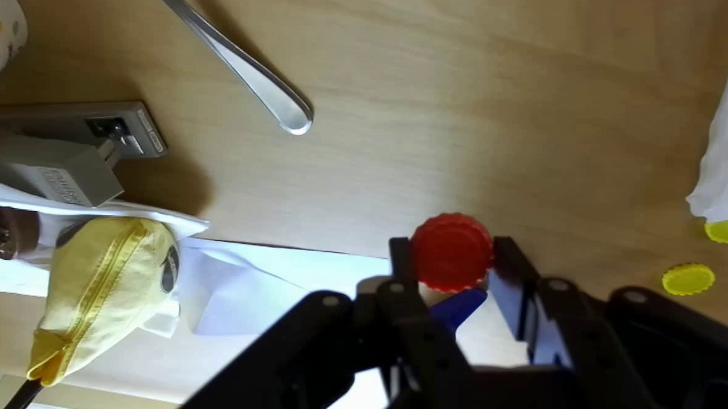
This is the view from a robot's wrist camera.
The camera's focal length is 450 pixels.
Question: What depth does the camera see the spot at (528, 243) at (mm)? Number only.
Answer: 330

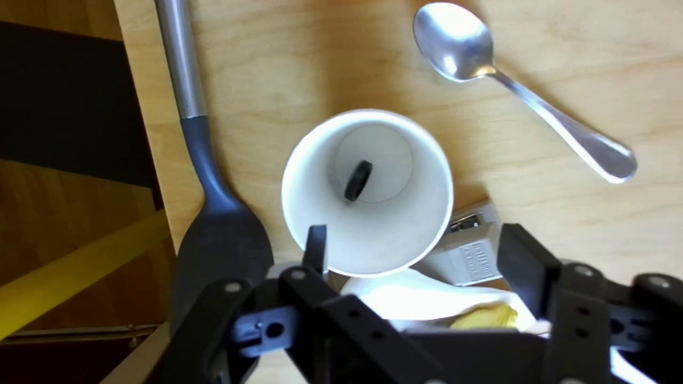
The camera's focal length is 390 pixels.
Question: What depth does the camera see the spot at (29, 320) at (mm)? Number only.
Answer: 512

